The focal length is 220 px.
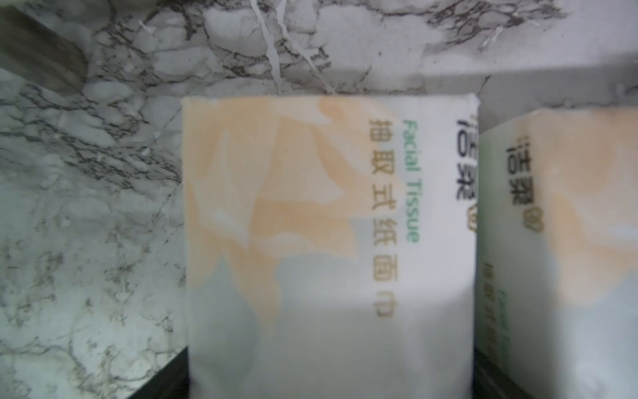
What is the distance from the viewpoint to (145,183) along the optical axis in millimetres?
111

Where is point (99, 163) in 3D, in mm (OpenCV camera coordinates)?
(-113, -19, 111)

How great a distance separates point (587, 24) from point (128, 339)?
265 mm

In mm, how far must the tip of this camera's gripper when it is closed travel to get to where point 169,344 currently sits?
80

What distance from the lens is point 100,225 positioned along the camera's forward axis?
11.1 cm

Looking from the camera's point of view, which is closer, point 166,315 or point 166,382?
point 166,382

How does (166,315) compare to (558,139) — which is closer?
(558,139)

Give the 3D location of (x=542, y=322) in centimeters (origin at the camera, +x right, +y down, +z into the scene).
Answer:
(6.1, 3.1, 6.2)

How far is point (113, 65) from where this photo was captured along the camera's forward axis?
0.363ft

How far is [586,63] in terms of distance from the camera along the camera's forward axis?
0.349 feet

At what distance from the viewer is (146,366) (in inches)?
4.34

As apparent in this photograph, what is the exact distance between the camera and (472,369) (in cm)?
6.7

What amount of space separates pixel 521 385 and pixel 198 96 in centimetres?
16.5

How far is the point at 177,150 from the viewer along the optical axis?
0.363 ft

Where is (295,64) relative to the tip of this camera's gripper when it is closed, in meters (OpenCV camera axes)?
(-0.015, -0.114, 0.014)

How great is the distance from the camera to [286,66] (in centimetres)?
10.9

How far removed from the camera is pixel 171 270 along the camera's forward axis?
0.362 feet

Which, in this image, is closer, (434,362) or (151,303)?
(434,362)

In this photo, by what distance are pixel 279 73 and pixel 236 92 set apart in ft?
0.075

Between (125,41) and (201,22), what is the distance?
0.127 ft

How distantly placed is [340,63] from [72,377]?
0.644 ft

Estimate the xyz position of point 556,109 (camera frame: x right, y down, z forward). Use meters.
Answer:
(0.110, -0.042, 0.107)

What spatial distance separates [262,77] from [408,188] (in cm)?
9.0

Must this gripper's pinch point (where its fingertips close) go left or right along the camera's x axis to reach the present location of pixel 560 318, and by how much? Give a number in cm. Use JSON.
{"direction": "right", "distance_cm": 6.2}

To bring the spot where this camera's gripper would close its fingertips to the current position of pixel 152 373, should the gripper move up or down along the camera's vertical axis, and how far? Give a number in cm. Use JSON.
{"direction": "down", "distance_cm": 2.8}
